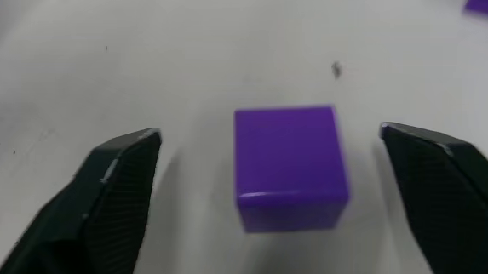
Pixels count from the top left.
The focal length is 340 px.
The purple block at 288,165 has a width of 2.8 cm.
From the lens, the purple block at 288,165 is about 8.6 cm away.
